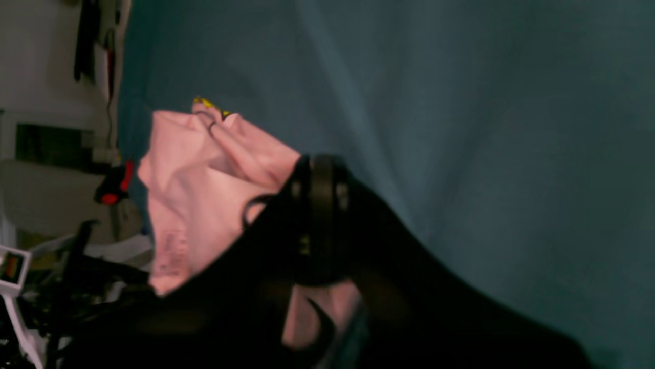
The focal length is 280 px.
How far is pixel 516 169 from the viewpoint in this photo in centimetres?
9.6

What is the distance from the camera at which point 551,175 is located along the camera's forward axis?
0.089 meters

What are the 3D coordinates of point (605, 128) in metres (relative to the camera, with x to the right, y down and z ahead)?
(0.081, -0.016, 0.081)

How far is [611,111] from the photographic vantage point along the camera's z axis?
0.262 ft

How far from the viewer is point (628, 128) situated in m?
0.077

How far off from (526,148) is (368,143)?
68 mm

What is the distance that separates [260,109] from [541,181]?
0.585 ft

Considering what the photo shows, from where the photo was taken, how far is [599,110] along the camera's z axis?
8.2cm

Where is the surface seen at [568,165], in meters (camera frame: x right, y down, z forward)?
(0.075, -0.006, 0.086)

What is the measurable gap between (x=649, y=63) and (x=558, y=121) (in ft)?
0.078

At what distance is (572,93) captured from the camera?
3.41 inches

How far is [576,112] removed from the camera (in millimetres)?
86

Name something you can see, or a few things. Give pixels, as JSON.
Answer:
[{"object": "T-shirt", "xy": [190, 205]}]

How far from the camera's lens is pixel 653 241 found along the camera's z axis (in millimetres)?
73
